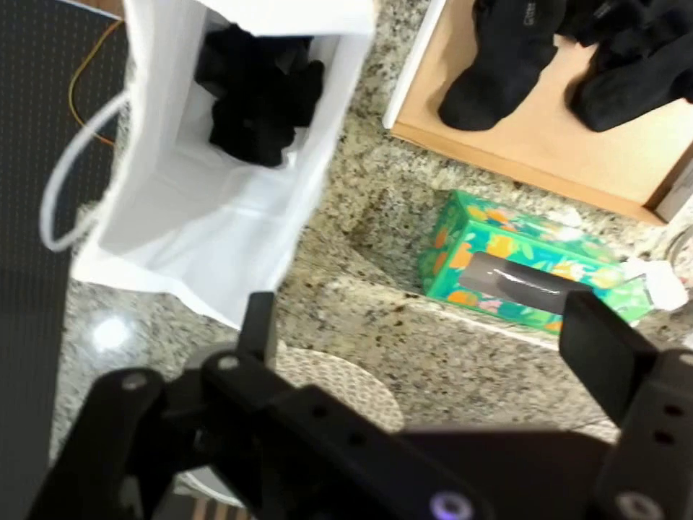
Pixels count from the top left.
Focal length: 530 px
1. Tell me the distance from the viewpoint to the point at x=285, y=123. Measure in millimeters. Answer in JSON.
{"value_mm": 600}
2. Which is more close to camera, the point at x=593, y=25 or the box located at x=537, y=141? Answer in JSON.
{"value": "point at x=593, y=25"}
3. Which is farther from the spot the photo was taken from, the point at x=653, y=191 or the point at x=551, y=438? Answer in JSON.
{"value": "point at x=653, y=191"}
4. So how far away from us is the point at x=216, y=237 in this picture in millimeters? Answer in JSON.
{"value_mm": 473}
